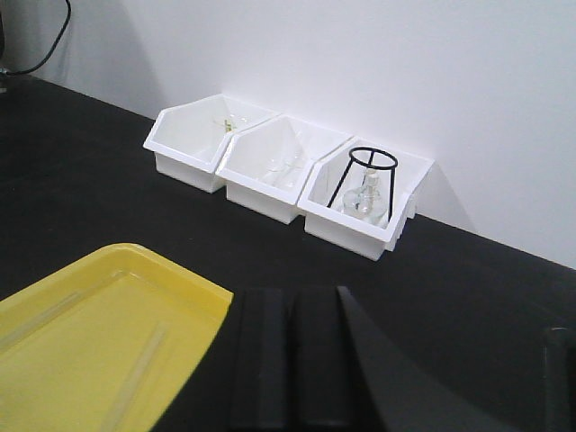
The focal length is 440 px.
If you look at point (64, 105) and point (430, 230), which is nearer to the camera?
point (430, 230)

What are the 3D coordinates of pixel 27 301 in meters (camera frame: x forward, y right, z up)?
(0.480, -0.279, -0.108)

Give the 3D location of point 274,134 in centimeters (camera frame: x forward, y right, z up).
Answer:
(86.6, -2.6, 13.1)

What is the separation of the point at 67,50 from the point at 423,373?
1.256m

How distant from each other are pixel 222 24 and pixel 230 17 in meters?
0.025

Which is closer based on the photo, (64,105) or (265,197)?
(265,197)

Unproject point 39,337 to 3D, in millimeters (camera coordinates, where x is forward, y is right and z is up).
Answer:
(473, -263, -143)

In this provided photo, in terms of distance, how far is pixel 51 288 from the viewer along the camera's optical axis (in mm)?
503

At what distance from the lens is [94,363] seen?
45.5 cm

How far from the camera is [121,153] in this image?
88.8 cm

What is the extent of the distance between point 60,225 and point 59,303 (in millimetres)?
176

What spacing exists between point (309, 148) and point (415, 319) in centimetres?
42.4

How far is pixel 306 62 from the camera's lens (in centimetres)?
84.5

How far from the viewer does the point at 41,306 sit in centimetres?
49.4

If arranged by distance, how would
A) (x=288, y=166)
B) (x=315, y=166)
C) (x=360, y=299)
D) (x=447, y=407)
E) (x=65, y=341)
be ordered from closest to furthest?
1. (x=447, y=407)
2. (x=65, y=341)
3. (x=360, y=299)
4. (x=315, y=166)
5. (x=288, y=166)

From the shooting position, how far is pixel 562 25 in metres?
0.645

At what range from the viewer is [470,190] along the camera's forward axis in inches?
31.18

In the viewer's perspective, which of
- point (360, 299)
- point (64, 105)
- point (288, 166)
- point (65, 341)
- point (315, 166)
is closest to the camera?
point (65, 341)

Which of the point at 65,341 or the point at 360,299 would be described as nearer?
the point at 65,341

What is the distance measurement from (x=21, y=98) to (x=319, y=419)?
1205mm

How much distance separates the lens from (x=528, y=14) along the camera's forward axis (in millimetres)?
659

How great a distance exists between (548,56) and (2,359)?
79.8 cm

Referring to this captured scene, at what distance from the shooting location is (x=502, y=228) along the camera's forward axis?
0.790 metres
